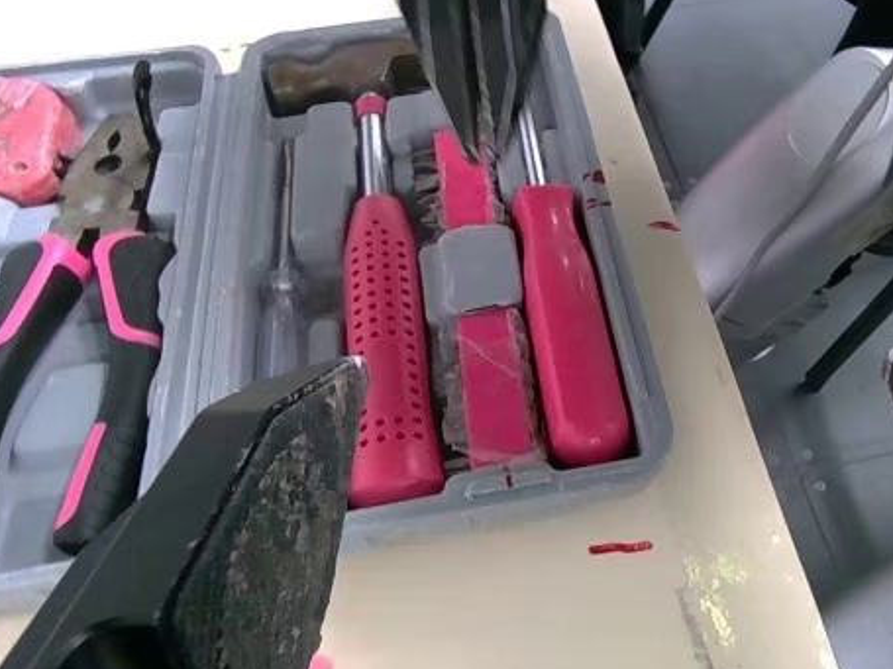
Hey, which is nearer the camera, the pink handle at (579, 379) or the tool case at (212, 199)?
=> pink handle
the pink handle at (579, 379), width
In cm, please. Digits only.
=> 2.0
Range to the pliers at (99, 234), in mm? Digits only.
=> 234
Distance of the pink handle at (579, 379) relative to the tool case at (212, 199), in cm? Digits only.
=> 12.9
